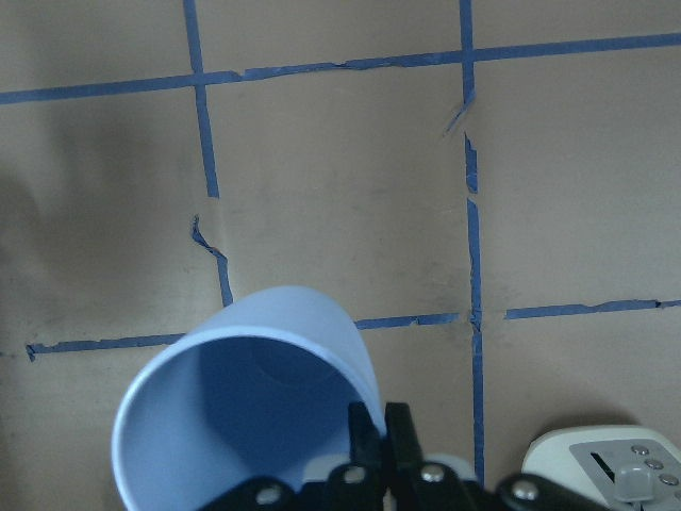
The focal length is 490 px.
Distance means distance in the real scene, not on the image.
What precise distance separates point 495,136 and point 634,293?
0.666 ft

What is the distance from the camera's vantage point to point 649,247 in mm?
458

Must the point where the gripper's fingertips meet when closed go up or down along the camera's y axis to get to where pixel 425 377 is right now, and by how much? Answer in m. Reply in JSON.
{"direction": "down", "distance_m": 0.064}

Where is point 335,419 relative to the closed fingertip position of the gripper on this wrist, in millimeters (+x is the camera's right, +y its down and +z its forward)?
(-16, 11, 50)

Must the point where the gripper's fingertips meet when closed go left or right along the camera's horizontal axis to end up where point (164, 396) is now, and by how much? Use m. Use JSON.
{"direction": "left", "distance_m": 0.073}

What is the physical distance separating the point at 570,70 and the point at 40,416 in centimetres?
60.7

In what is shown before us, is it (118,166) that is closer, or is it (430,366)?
(118,166)

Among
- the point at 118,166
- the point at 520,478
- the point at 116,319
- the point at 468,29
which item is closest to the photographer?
the point at 520,478

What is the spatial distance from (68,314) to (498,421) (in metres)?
0.44

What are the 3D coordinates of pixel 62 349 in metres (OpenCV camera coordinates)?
(-0.281, 0.096, 0.484)

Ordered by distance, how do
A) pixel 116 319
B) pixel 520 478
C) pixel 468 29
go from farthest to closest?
pixel 116 319 > pixel 468 29 > pixel 520 478

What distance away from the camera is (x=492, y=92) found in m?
0.43

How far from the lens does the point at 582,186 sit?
1.467 ft

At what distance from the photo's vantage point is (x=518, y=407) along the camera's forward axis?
493 mm

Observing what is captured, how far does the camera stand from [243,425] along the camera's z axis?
0.20 metres

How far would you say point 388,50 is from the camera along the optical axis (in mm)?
424

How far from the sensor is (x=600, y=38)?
421mm

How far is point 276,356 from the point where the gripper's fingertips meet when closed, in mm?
88

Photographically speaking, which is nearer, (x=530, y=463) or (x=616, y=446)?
(x=616, y=446)

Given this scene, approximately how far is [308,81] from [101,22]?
184mm

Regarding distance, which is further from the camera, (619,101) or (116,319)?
(116,319)

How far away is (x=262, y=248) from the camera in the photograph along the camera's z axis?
46.1cm

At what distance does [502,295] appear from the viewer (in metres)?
0.47

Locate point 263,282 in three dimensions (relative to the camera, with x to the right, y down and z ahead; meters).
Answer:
(-0.080, 0.029, 0.468)

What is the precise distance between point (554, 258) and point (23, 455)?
0.57m

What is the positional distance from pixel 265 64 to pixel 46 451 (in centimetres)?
45.0

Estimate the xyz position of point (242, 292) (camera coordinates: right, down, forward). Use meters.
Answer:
(-0.100, 0.038, 0.470)
